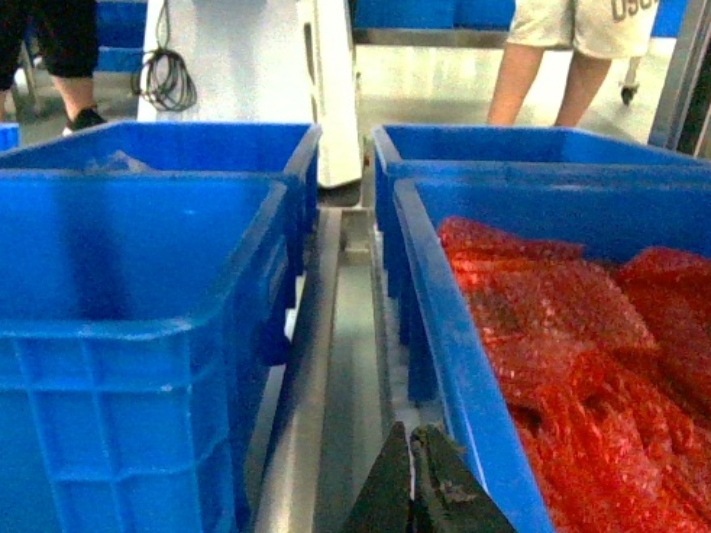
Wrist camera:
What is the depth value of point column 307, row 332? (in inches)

22.0 in

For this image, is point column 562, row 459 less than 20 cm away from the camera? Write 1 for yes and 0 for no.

0

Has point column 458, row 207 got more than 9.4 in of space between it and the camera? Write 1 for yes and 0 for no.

1

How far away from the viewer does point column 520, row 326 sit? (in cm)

42.4 cm

